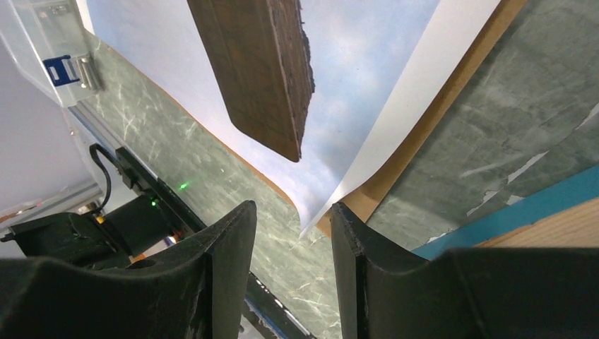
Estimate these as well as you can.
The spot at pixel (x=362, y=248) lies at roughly 8.6 cm from the camera.
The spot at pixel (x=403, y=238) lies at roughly 16.5 cm from the camera.
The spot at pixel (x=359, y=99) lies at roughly 13.8 cm from the camera.
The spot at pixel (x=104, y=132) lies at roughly 43.0 cm from the camera.
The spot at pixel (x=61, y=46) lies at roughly 30.1 cm from the camera.
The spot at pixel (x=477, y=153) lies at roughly 11.8 cm from the camera.
